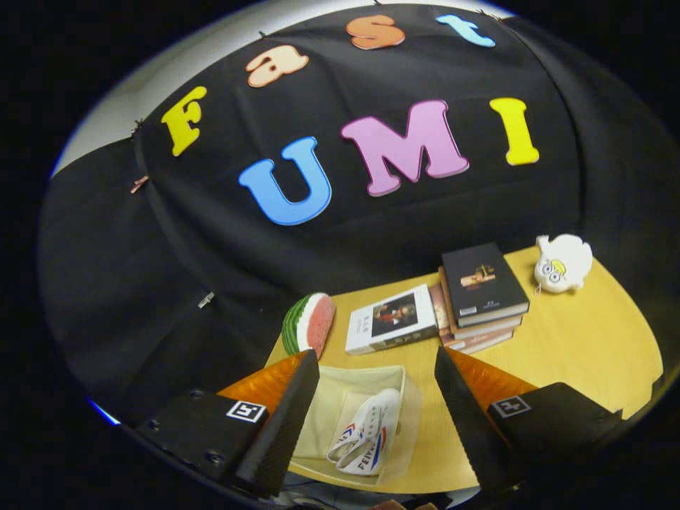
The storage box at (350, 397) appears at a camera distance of 17.4 inches.
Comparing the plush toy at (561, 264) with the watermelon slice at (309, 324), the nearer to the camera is the plush toy.
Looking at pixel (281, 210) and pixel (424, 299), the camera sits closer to pixel (424, 299).
